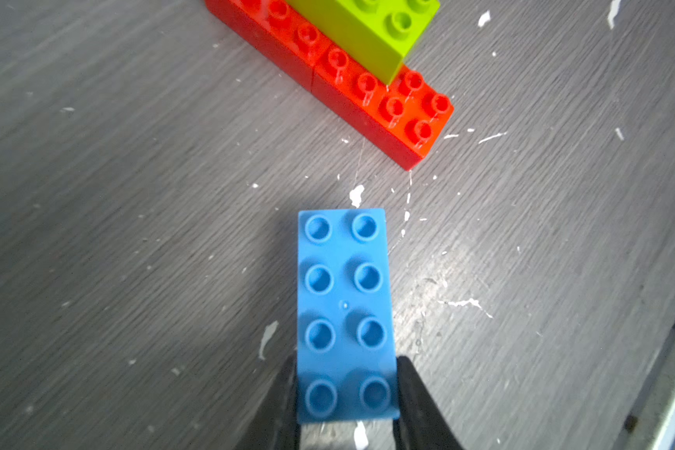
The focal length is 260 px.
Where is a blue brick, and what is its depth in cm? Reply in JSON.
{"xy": [345, 329], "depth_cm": 8.1}
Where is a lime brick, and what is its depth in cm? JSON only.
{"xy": [376, 30], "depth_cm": 10.5}
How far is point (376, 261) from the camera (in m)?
0.087
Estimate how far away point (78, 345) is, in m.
0.104
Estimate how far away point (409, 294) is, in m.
0.133
